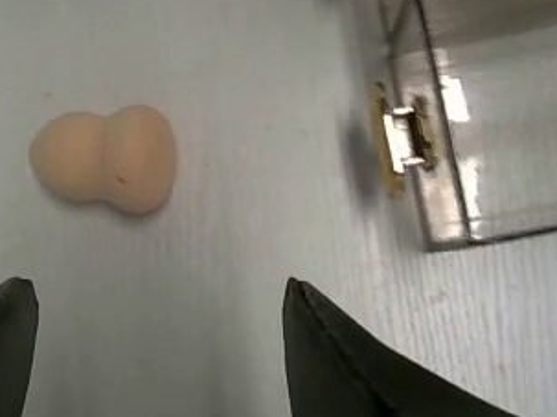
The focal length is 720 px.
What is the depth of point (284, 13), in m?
0.283
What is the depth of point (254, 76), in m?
0.283
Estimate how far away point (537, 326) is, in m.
0.259
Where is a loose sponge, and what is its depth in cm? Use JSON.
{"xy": [105, 158], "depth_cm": 25.2}
